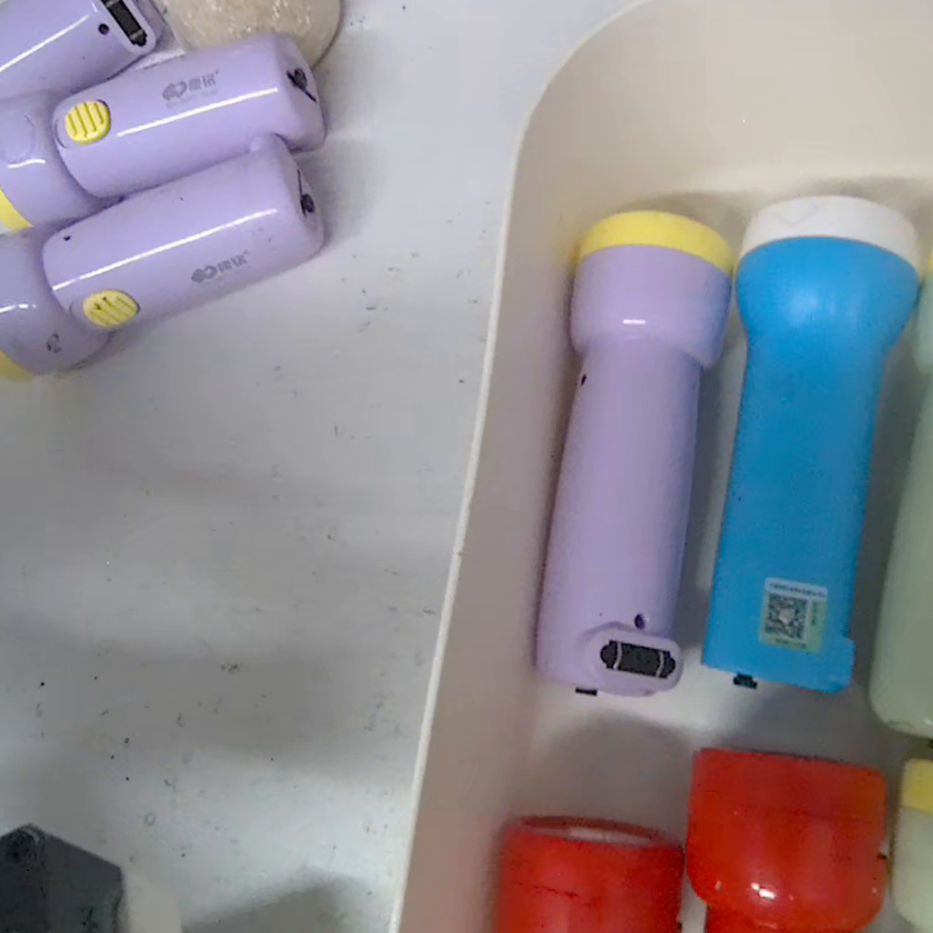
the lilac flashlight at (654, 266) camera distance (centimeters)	23.2
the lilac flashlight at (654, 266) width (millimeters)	35
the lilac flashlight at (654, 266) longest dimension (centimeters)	11.8
